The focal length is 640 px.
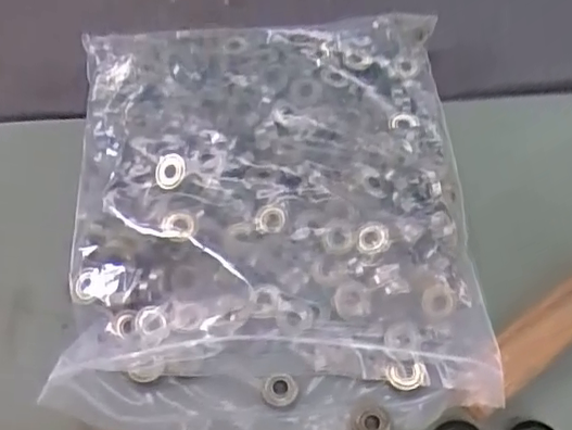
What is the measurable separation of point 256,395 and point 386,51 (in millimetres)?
247

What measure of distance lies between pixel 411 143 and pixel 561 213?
14.3 centimetres

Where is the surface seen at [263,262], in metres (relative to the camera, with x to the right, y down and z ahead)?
(-0.013, 0.028, 0.378)

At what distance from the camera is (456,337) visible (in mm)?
353

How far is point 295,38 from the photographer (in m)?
0.439

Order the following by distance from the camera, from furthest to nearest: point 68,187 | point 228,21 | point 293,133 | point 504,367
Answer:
point 68,187, point 228,21, point 293,133, point 504,367

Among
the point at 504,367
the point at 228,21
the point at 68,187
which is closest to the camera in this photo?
the point at 504,367

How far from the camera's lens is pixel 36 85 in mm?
520

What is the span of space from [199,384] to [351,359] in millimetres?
87

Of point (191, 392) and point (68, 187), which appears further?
point (68, 187)

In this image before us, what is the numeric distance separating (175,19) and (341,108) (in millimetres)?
203

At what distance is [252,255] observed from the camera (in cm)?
37.7

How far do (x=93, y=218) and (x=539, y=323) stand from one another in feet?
0.870

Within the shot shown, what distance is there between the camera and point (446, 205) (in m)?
0.377

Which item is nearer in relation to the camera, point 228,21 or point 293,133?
point 293,133

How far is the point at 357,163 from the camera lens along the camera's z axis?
37.5 centimetres

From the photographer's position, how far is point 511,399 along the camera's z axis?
0.353 metres

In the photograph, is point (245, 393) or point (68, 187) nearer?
point (245, 393)

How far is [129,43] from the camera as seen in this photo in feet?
1.482

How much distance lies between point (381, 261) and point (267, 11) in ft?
0.862

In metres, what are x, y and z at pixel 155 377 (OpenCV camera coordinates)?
(-0.073, 0.091, 0.363)

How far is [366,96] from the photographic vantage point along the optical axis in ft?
1.397

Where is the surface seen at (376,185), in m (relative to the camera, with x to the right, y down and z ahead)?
(0.054, -0.018, 0.377)
